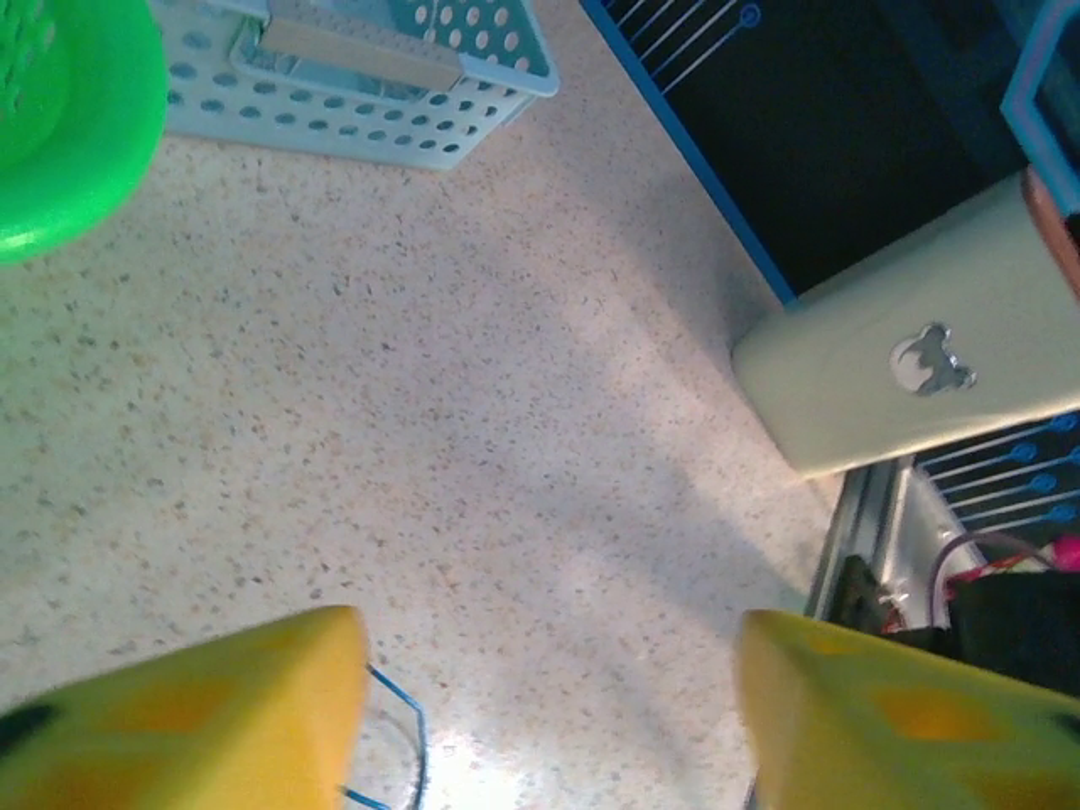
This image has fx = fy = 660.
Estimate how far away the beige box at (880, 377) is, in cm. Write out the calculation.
Actual size ≈ 19.5 cm
Edges: (774, 435), (1065, 279)
Size in the image = √((1065 - 774)² + (435 - 279)²) = 330 px
Depth = focal length · actual size / size in the image = 660 · 19.5 / 330 = 39.0 cm
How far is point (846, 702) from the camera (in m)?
0.07
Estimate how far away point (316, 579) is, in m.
0.23
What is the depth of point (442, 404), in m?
0.30
